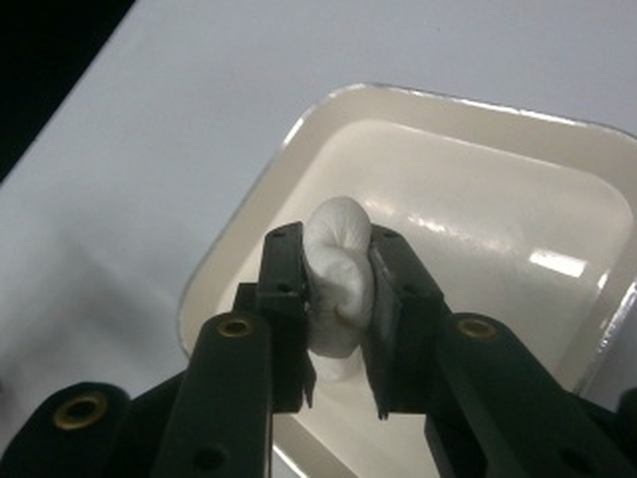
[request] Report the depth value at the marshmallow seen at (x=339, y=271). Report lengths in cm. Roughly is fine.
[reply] 9 cm
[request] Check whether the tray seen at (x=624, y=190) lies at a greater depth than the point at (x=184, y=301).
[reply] nope
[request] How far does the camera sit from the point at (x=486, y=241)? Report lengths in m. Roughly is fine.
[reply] 0.17 m
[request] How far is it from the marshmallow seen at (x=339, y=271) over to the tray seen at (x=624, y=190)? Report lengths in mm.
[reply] 115 mm
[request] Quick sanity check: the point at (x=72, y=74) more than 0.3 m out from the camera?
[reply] yep
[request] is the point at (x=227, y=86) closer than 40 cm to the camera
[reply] yep
